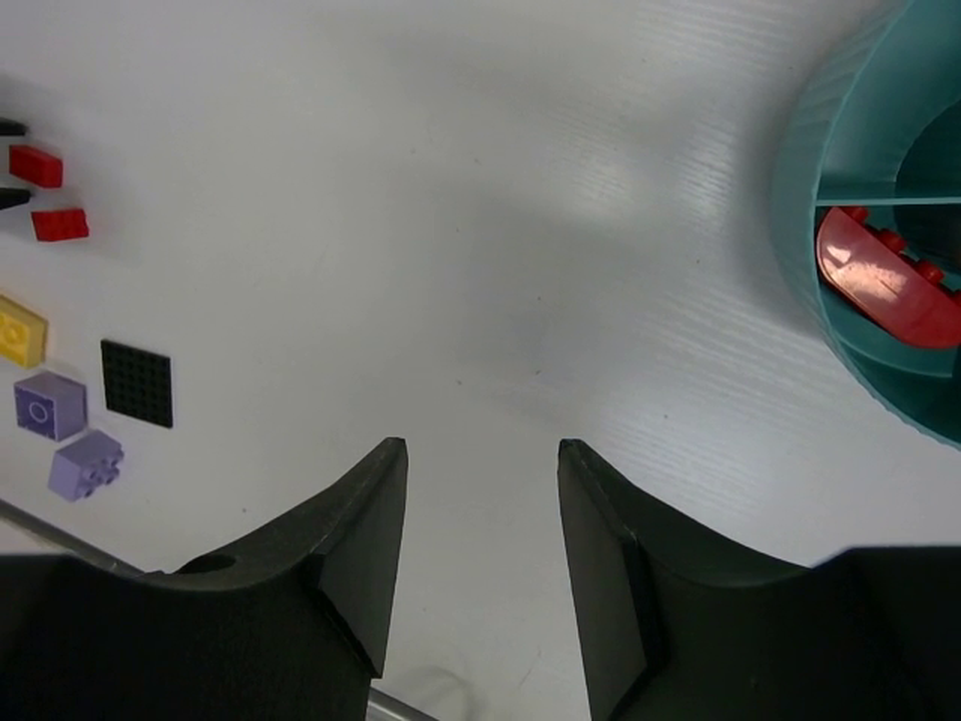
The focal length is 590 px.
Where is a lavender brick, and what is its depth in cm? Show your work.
Pixel: (84, 464)
Opposite edges: (73, 444), (97, 489)
Apparent size = √((97 − 73)² + (489 − 444)²) = 51 px
True size ≈ 3.2 cm
Distance = focal length × true size / apparent size = 590 × 3.2 / 51 = 37.0 cm
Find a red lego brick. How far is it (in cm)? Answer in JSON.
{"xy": [65, 224], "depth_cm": 32.0}
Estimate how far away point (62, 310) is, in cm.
35.7
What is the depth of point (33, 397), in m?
0.357
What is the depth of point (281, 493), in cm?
36.0
